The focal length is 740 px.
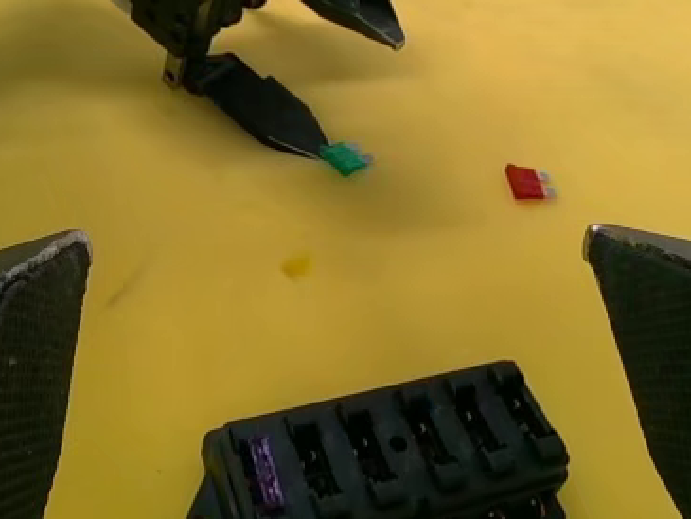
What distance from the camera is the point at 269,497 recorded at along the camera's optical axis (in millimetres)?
184

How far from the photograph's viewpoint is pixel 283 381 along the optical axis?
24.4 centimetres

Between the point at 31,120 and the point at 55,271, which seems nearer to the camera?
the point at 55,271

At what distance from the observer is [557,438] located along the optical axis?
0.688ft

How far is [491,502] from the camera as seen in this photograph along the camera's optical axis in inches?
7.97

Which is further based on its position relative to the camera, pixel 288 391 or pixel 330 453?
pixel 288 391

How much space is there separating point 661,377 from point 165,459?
0.162m

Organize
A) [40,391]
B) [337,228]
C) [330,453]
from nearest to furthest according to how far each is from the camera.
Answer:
[40,391], [330,453], [337,228]

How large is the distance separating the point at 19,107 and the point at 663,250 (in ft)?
0.948

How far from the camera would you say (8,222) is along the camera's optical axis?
10.45 inches

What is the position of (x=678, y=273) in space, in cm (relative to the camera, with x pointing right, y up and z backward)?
(3.7, -0.1, -8.8)

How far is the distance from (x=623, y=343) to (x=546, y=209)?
0.227 m

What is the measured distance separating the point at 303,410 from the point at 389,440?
24 millimetres

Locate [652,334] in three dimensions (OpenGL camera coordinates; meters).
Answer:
(0.037, -0.009, -0.094)

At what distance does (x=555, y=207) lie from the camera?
32.4 cm

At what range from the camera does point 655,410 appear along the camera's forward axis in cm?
9.4

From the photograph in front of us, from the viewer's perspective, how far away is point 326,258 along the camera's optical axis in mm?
281

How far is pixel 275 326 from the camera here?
25.6 centimetres

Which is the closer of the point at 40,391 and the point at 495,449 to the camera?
the point at 40,391

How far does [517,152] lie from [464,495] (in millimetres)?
191

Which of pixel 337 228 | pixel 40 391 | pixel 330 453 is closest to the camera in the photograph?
pixel 40 391

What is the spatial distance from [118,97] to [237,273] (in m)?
0.114

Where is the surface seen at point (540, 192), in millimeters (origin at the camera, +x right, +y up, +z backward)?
(83, 29, -326)
